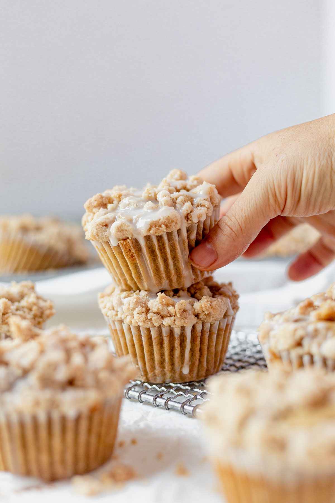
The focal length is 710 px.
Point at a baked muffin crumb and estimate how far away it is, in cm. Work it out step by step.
Location: (170, 305)
Edges: (100, 309), (237, 301)
Size in pixels = √((237 − 100)² + (309 − 301)²) = 137 px
True size ≈ 7.1 cm
Depth = focal length × true size ÷ size in pixels = 710 × 7.1 ÷ 137 = 36.8 cm
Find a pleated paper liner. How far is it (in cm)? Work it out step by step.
Location: (157, 258)
Edges: (108, 271), (217, 221)
Size in pixels = √((217 − 108)² + (271 − 221)²) = 120 px
True size ≈ 6.2 cm
Depth = focal length × true size ÷ size in pixels = 710 × 6.2 ÷ 120 = 36.7 cm
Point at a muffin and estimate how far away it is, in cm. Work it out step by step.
Location: (172, 329)
Edges: (109, 328), (231, 329)
Size in pixels = √((231 − 109)² + (329 − 328)²) = 122 px
True size ≈ 6.5 cm
Depth = focal length × true size ÷ size in pixels = 710 × 6.5 ÷ 122 = 37.8 cm
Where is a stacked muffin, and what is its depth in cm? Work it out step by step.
Location: (162, 278)
Edges: (144, 187), (183, 381)
Size in pixels = √((183 − 144)² + (381 − 187)²) = 198 px
True size ≈ 10.3 cm
Depth = focal length × true size ÷ size in pixels = 710 × 10.3 ÷ 198 = 36.9 cm
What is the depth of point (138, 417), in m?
0.334
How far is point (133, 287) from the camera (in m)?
0.380
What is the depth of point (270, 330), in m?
0.320
